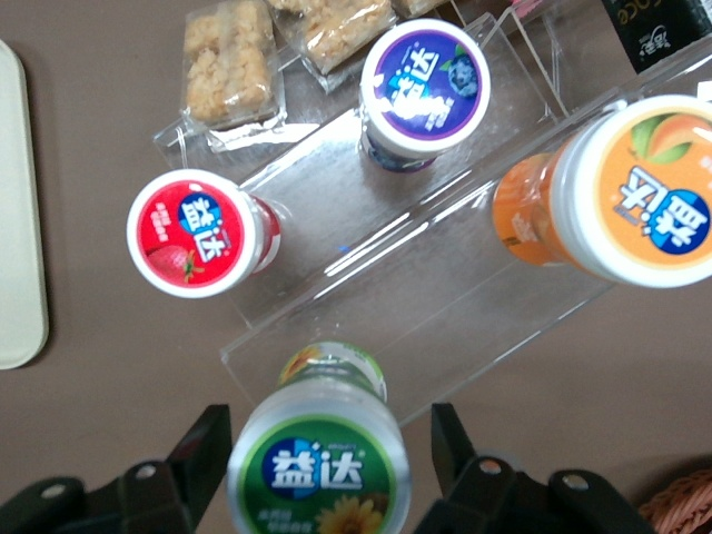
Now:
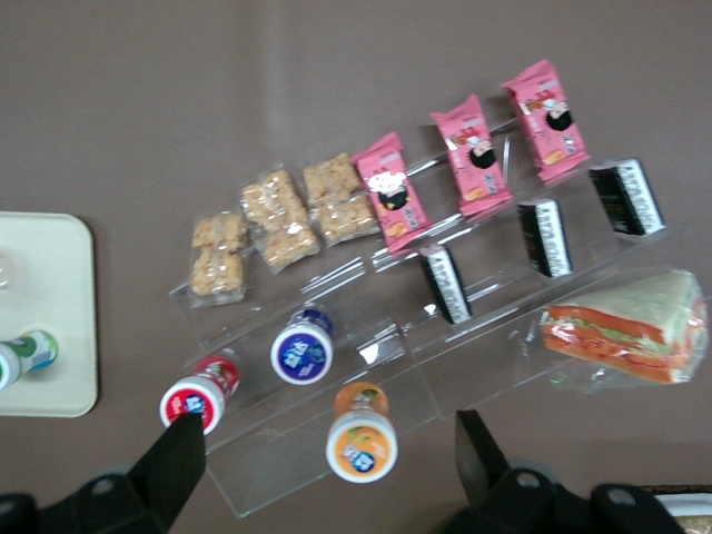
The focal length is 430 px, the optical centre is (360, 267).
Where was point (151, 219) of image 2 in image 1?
[119, 36]
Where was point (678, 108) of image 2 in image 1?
out of view
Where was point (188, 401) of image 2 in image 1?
[186, 208]
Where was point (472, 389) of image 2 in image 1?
hidden
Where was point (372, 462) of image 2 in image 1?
[697, 218]
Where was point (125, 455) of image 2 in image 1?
[98, 429]
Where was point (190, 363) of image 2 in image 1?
hidden
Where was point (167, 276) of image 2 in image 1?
[149, 125]
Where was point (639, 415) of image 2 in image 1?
out of view
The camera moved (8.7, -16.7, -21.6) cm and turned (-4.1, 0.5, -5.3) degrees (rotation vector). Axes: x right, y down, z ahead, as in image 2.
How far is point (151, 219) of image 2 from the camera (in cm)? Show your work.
Match in image 1: (119, 36)
Lens distortion: small
With the camera's turn undone = (119, 36) rotated by (4.1, -0.5, 5.3) degrees = (128, -30)
Shift in y = -30 − 219 = -249 px
Pixels from centre = -30 − 267 = -297 px
Depth = (focal length × move down − pixels from centre × move ahead) / shift = (430 × (-16.7) − (-297) × (-21.6)) / (-249) = (-7181 − 6415.2) / (-249) = -13596.2 / (-249) = 54.6 cm
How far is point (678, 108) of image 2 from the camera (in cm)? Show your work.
Match in image 1: out of view, so can't triangulate
Estimated depth ≈ 52.9 cm
